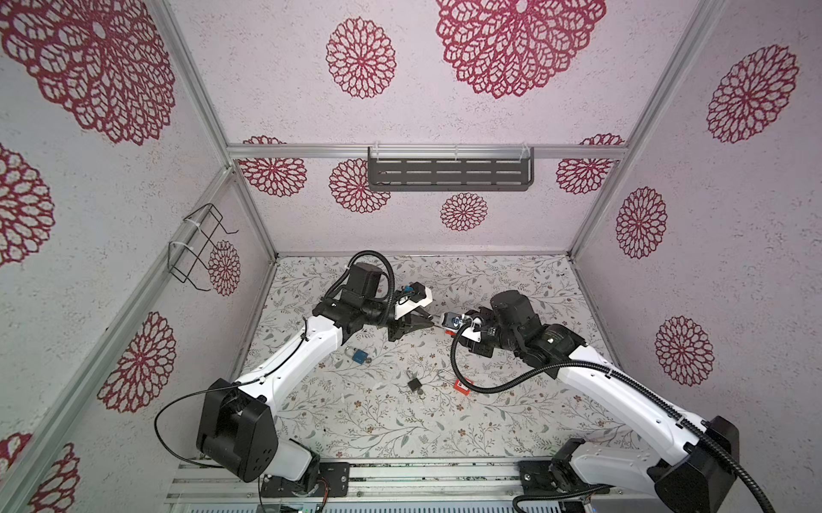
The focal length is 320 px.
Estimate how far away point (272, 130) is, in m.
0.905
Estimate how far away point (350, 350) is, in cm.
97.4
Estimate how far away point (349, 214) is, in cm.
113.8
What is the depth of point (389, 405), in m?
0.872
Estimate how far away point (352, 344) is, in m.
0.989
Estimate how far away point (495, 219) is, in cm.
117.2
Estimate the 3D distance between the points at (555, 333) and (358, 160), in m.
0.757
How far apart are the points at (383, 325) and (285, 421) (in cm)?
42.2
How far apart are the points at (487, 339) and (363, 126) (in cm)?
68.0
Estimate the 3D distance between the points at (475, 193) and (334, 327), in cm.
74.9
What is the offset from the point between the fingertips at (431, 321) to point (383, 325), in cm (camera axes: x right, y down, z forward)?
-10.7, 0.1, -6.0
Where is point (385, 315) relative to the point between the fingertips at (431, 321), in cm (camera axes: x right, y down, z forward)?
-10.3, -2.2, -7.3
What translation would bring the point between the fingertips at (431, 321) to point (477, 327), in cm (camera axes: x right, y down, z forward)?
8.5, -0.1, -10.2
